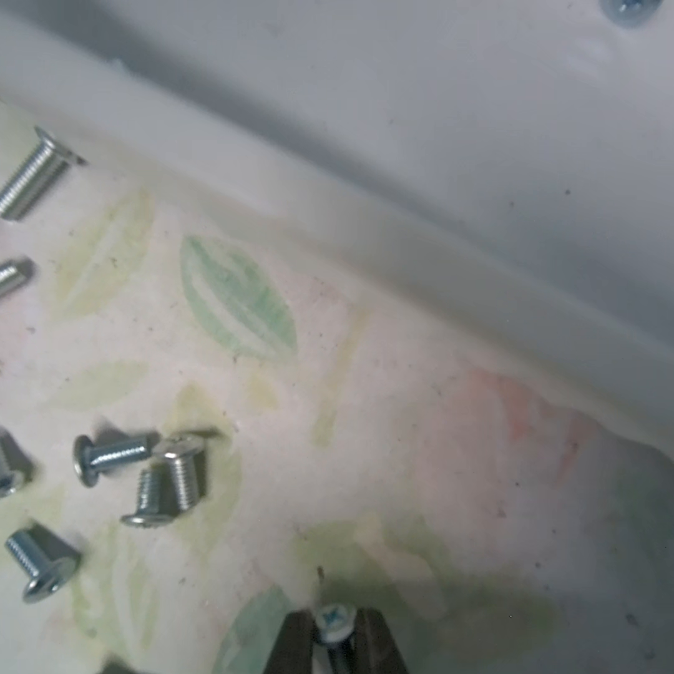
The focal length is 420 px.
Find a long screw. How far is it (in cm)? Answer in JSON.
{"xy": [48, 160], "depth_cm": 10.4}
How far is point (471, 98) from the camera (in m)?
0.101
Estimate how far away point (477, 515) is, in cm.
10.3
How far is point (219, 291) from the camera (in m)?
0.104
